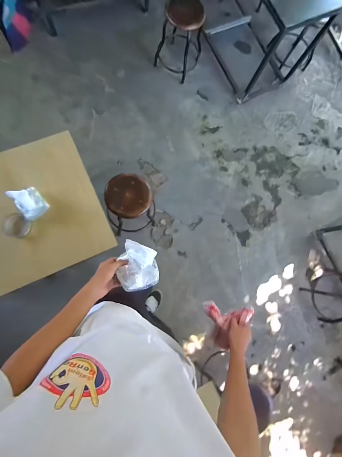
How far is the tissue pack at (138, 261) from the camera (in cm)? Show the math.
Opposite edges: (129, 239), (129, 292)
Real size ≈ 15.1 cm
Apparent size = 292 - 239 = 53 px
Focal length ≈ 220 px
Distance = focal length * real size / apparent size = 220 * 15.1 / 53 = 62.7 cm
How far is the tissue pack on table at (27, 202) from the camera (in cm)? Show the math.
Opposite edges: (9, 190), (34, 220)
Real size ≈ 15.8 cm
Apparent size = sqrt((34 - 9)^2 + (220 - 190)^2) = 39 px
Distance = focal length * real size / apparent size = 220 * 15.8 / 39 = 89.1 cm
